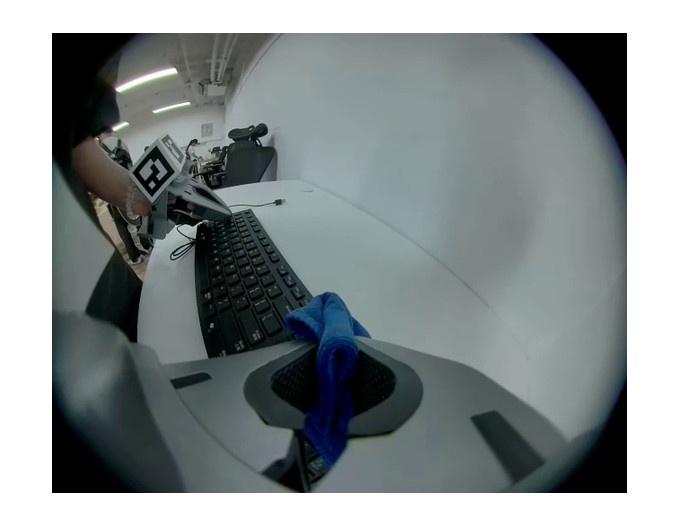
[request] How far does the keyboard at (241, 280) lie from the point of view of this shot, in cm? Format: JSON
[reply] {"answer_cm": 14.9}
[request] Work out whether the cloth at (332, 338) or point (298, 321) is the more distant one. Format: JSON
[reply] {"answer": "point (298, 321)"}
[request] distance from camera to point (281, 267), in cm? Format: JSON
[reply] {"answer_cm": 17.4}
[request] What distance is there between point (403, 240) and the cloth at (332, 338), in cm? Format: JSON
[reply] {"answer_cm": 36.7}
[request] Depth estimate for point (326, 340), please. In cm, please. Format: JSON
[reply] {"answer_cm": 7.8}
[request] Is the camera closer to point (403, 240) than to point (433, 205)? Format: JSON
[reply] {"answer": false}
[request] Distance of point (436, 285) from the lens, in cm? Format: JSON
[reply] {"answer_cm": 25.8}
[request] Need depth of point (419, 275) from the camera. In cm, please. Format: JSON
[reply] {"answer_cm": 26.9}
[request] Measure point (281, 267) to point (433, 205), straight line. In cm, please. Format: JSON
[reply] {"answer_cm": 37.7}
